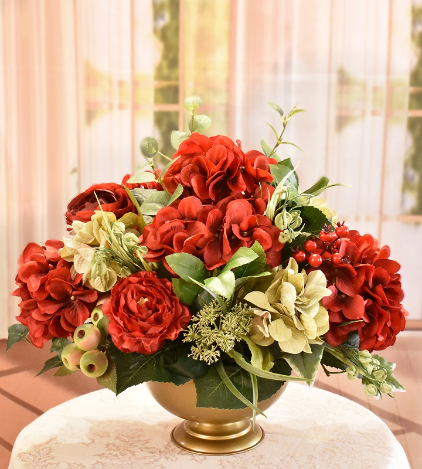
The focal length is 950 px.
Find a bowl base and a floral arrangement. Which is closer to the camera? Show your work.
Bowl base: at (217, 437), depth ~ 133.3 cm
Floral arrangement: at (212, 279), depth ~ 113.6 cm
Compare the depths: 113.6 < 133.3
Closer to the camera: floral arrangement
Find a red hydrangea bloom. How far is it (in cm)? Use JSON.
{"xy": [210, 231], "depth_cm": 119.3}
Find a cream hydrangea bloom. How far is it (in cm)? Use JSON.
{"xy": [291, 310], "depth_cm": 116.5}
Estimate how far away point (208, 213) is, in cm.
119.2
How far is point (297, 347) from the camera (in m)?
1.168
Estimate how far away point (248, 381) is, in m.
1.203
